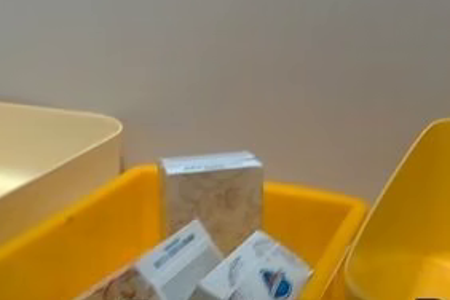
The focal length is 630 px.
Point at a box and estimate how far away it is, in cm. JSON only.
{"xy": [216, 190], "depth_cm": 38.3}
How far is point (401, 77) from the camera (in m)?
0.47
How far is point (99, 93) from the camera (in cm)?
57.3
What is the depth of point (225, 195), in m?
0.39
